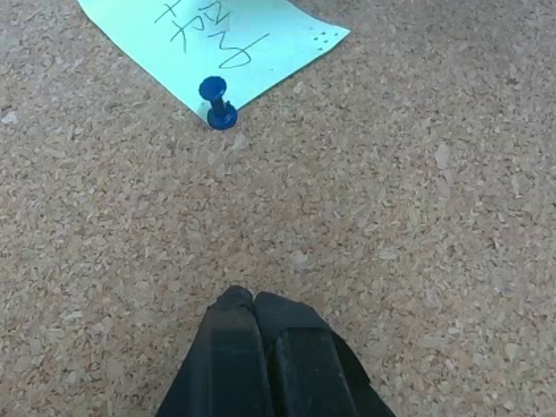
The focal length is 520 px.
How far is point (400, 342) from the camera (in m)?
0.102
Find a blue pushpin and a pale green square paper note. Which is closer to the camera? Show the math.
Blue pushpin: at (222, 118), depth ≈ 13.0 cm
Pale green square paper note: at (184, 9), depth ≈ 15.6 cm
Depths: 13.0 < 15.6
Closer: blue pushpin
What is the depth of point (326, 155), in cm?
12.6
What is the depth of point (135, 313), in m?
0.107
